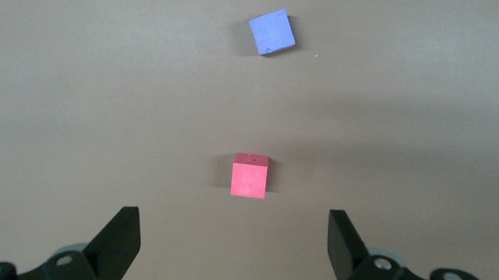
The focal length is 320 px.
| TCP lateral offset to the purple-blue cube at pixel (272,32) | right: 3.8 centimeters |
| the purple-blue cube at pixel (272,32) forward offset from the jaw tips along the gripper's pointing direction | 36.7 centimeters |
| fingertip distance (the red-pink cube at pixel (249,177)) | 39.2 centimeters |
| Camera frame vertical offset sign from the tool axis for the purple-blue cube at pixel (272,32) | up |
